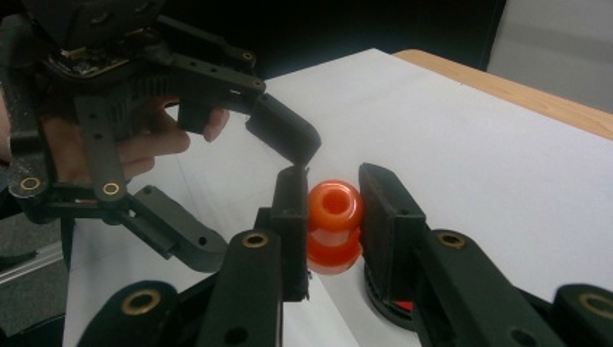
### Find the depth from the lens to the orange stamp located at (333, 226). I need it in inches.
Roughly 4 inches.

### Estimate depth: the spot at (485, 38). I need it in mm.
The camera is 1167 millimetres from the spot at (485, 38).

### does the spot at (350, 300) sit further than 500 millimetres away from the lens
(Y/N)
N

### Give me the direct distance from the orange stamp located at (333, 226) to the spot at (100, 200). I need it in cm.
About 8 centimetres apart.

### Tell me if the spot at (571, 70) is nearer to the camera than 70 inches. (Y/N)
Y

